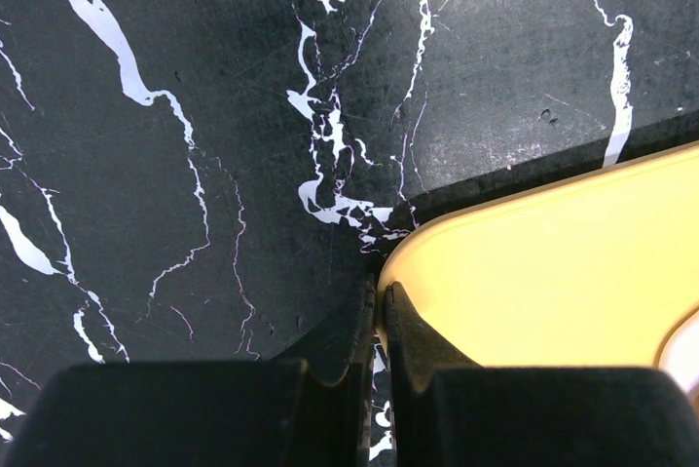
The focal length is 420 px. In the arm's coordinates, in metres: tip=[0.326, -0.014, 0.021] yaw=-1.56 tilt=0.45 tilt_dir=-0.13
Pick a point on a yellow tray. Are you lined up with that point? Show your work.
Yellow tray: at (559, 275)
Going straight down, the gripper lands at: (379, 282)
Error right in the image ≈ 0.066 m
Error up in the image ≈ 0.001 m
Image right, in the arm's axes = (cos(yaw), sin(yaw)) = (cos(-1.56), sin(-1.56)) = (0.011, -1.000)
Image up, in the arm's axes = (-sin(yaw), cos(yaw)) = (1.000, 0.011)
Move = error right · image right + error up · image up = 0.066 · (0.011, -1.000) + 0.001 · (1.000, 0.011) = (0.002, -0.066) m
Target = tip + move = (0.326, -0.014) + (0.002, -0.066) = (0.328, -0.080) m
Distance to move = √(0.002² + (-0.066)²) = 0.066 m
Lined up (within 0.02 m)? 0.066 ≥ 0.02, so no
